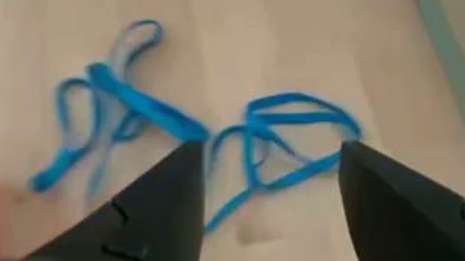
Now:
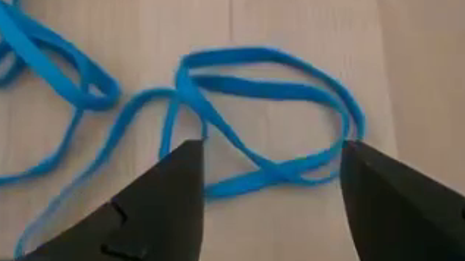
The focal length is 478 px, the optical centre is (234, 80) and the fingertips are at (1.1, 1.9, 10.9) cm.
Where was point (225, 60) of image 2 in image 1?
[272, 103]
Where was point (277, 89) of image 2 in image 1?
[306, 116]
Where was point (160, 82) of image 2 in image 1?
[235, 121]
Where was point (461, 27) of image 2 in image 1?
[405, 64]
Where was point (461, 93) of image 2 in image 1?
[412, 104]
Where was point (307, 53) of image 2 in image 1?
[318, 93]
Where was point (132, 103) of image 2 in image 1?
[219, 136]
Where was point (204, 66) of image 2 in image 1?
[260, 108]
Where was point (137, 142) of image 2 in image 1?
[227, 160]
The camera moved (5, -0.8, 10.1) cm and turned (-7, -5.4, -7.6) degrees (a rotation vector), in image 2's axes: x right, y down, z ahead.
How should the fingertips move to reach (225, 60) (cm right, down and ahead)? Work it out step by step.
Match in image 1: (272, 103)
Lens distortion: small
With the camera's turn undone = (272, 103) rotated by (7, 5.4, 7.6) degrees = (318, 52)
Shift in x = 318 − 225 = 93 px
Pixels from centre = 318 − 234 = 84 px
Depth = (focal length × move right − pixels from centre × move ahead) ÷ shift = (478 × 5 − 84 × 10.1) ÷ 93 = (2390 − 848.4) ÷ 93 = 1541.6 ÷ 93 = 16.6 cm
Right of the camera = (x − centre x) × depth ÷ focal length = (225 − 234) × 16.6 ÷ 478 = -0.3 cm
Down from the camera = (y − centre y) × depth ÷ focal length = (60 − 80) × 16.6 ÷ 478 = -0.7 cm
Offset = (right, down, depth) − fingertips = (-0.3, -0.7, 16.6) − (1.1, 1.9, 10.9) = (-1.4, -2.6, 5.7) cm
Would closing now pinch that exact spot? no
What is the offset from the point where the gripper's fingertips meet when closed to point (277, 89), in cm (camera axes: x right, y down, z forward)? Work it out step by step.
Match in image 1: (306, 116)
Lens distortion: small
With the camera's turn undone = (306, 116) rotated by (7, 5.4, 7.6) degrees = (351, 70)
Shift in x = 351 − 277 = 74 px
Pixels from centre = 351 − 234 = 117 px
Depth = (focal length × move right − pixels from centre × move ahead) ÷ shift = (478 × 5 − 117 × 10.1) ÷ 74 = (2390 − 1181.7) ÷ 74 = 1208.3 ÷ 74 = 16.3 cm
Right of the camera = (x − centre x) × depth ÷ focal length = (277 − 234) × 16.3 ÷ 478 = 1.5 cm
Down from the camera = (y − centre y) × depth ÷ focal length = (89 − 80) × 16.3 ÷ 478 = 0.3 cm
Offset = (right, down, depth) − fingertips = (1.5, 0.3, 16.3) − (1.1, 1.9, 10.9) = (0.4, -1.6, 5.4) cm
Would closing now pinch that exact spot? no
